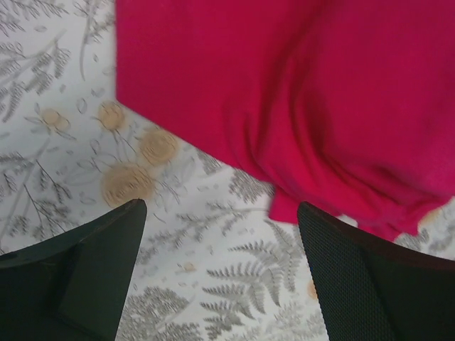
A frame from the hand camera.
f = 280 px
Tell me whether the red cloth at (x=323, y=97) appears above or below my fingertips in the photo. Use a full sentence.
In the photo, the red cloth at (x=323, y=97) is above the fingertips.
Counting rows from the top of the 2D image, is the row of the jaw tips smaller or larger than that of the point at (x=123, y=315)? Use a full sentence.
The row number is smaller for the jaw tips.
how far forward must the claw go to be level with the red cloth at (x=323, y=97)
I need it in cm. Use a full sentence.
Moving straight along its axis, the tool tip reaches the level of the red cloth at (x=323, y=97) after 7.4 cm.
